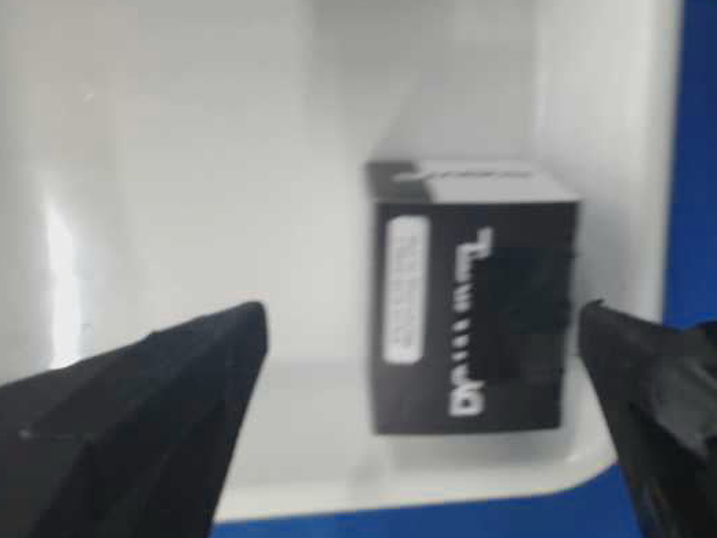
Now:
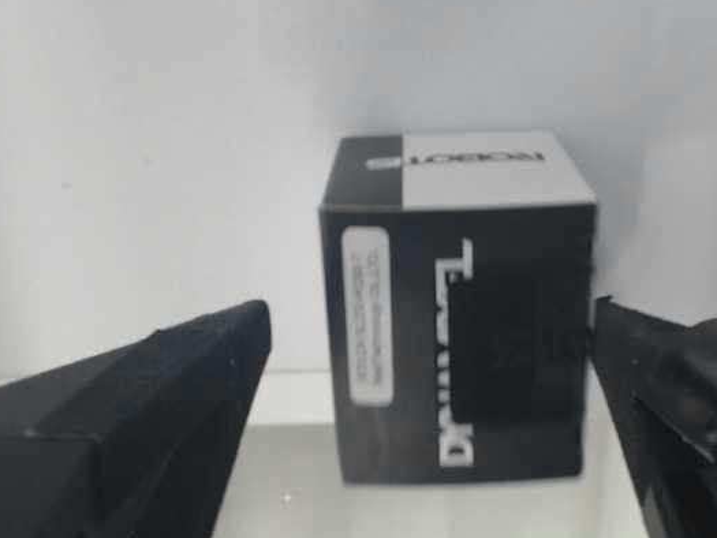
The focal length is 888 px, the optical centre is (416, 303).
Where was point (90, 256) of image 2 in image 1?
out of view
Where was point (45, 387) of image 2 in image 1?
on the gripper
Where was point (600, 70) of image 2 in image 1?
out of view
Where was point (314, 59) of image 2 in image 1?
out of view
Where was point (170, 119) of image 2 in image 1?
out of view
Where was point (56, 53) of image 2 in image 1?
out of view
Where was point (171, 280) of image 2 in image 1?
out of view
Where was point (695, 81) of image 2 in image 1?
out of view
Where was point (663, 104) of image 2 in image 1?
out of view
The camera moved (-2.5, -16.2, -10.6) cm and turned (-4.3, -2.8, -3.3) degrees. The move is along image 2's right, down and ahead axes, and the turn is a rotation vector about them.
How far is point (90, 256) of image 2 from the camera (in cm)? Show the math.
Match in image 1: out of view, so can't triangulate
Depth by eye ≈ 21.0 cm
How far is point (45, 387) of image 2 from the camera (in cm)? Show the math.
Match in image 1: it moves with the camera, so can't triangulate
Depth by eye ≈ 10.1 cm
